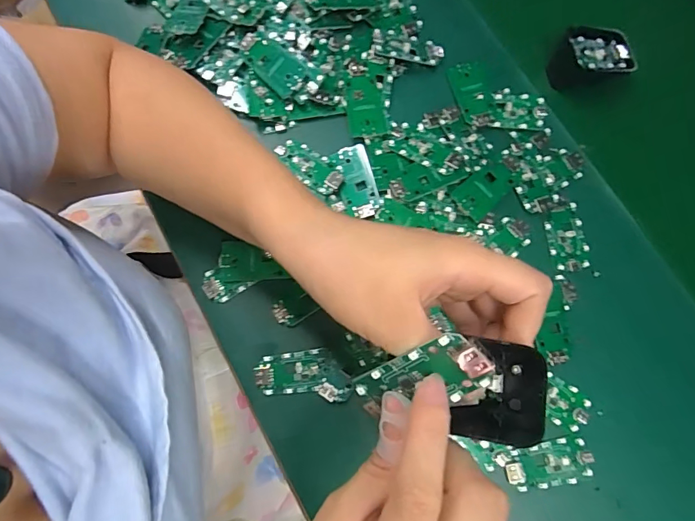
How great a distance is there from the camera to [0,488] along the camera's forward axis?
0.155 m

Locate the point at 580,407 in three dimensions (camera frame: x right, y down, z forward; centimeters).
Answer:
(17.6, 11.1, 32.6)

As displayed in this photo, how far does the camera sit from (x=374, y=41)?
37.3cm

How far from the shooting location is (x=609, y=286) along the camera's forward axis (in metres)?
0.344

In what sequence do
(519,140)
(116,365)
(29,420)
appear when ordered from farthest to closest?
(519,140) → (116,365) → (29,420)

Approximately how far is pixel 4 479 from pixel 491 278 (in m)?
0.202

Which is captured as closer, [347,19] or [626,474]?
[626,474]

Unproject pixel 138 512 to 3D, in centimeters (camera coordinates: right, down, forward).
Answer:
(-8.3, 10.0, 17.1)

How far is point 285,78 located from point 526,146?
0.700 feet

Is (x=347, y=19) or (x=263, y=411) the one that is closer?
(x=263, y=411)

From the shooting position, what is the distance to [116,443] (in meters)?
0.170

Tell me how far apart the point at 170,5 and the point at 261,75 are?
0.124 meters

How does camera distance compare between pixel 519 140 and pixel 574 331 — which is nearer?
pixel 574 331

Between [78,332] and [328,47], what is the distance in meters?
0.315

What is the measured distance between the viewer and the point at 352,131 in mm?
367

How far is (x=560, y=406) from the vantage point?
32.5 cm

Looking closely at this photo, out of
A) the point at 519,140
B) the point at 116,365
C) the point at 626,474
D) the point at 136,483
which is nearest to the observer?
the point at 136,483

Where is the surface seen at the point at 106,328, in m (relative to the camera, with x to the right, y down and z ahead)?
(-0.106, 0.030, 0.189)

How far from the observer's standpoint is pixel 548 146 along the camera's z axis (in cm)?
37.1

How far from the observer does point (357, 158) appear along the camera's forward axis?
0.363 m

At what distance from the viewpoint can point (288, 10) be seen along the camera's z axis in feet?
1.249

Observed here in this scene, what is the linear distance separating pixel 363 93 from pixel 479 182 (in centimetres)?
12.5

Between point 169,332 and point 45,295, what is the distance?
7.4cm
